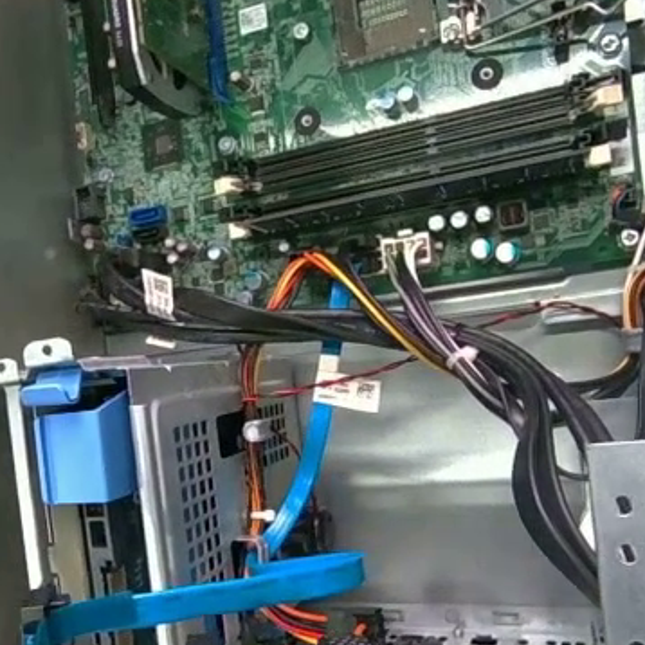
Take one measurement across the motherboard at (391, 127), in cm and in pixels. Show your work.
Physical size ≈ 24.4 cm
Edge pixels: (76, 127), (629, 127)
Apparent size = 629 - 76 = 553 px
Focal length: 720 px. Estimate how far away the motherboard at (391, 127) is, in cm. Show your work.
Distance from the camera = focal length · physical size / apparent size = 720 · 24.4 / 553 = 31.8 cm
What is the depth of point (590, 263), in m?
0.273
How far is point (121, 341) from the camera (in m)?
0.368
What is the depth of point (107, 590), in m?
0.210
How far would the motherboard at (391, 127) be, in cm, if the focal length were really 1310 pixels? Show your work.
Distance from the camera = focal length · physical size / apparent size = 1310 · 24.4 / 553 = 57.8 cm
